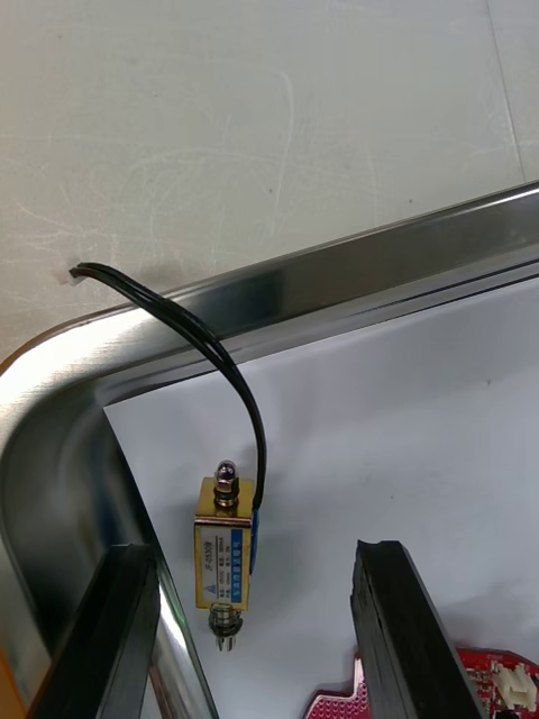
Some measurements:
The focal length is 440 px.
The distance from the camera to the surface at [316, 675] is 5.1 inches.
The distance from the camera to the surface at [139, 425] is 4.5 inches.
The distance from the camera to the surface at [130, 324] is 3.4 inches.
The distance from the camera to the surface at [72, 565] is 4.0 inches.
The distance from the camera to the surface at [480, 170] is 4.6 inches.
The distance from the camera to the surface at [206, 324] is 3.4 inches.
